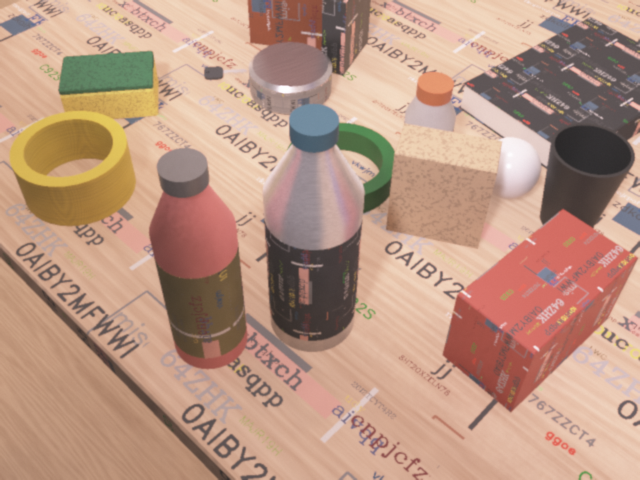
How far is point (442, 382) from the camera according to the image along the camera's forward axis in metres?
0.554

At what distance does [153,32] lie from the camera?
2.807 feet

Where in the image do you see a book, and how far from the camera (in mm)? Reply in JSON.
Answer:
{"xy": [561, 87], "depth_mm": 746}

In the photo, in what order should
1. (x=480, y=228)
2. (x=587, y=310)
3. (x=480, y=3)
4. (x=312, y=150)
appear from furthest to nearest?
(x=480, y=3) → (x=480, y=228) → (x=587, y=310) → (x=312, y=150)

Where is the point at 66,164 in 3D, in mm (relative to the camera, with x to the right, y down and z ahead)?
(-239, -71, 706)

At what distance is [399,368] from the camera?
1.842 ft

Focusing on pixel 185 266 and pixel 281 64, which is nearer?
pixel 185 266

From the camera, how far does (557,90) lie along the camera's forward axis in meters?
0.742

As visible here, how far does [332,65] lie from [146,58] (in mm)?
193

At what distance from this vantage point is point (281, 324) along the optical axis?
0.559 m

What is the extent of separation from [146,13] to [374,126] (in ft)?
1.078

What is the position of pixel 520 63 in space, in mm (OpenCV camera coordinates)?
(206, -182, 772)

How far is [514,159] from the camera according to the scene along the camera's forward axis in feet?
2.111

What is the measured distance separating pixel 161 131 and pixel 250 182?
11.7 cm

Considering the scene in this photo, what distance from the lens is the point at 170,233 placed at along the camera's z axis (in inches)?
18.10

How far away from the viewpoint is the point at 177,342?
54.9 cm

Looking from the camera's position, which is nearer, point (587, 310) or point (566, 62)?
point (587, 310)

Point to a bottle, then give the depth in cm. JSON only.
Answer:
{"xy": [198, 263], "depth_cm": 46.9}

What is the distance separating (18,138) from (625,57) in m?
0.604
